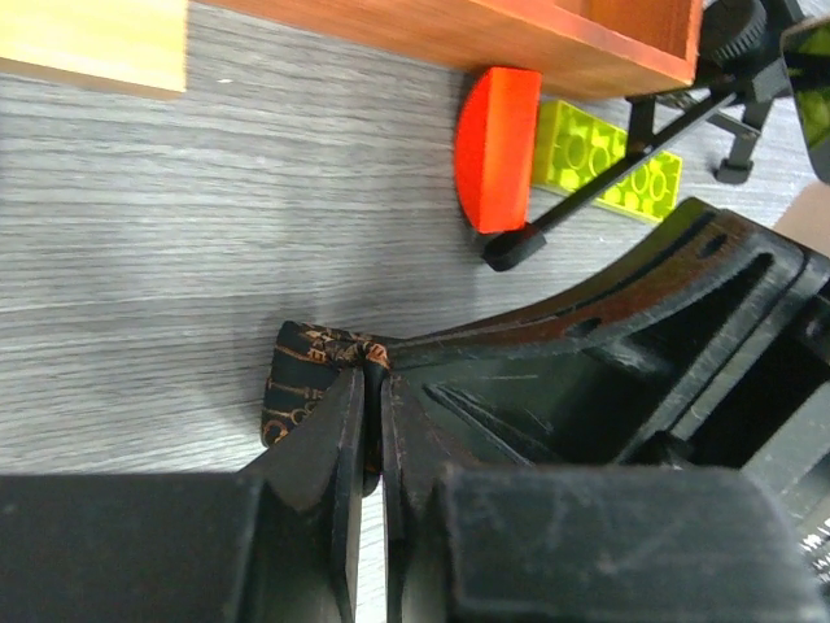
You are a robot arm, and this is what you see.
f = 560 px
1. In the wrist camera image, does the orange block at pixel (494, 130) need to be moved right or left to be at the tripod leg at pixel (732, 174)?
Right
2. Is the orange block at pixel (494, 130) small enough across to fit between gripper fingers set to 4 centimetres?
Yes
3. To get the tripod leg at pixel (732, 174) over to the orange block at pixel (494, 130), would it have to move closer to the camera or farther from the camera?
Closer
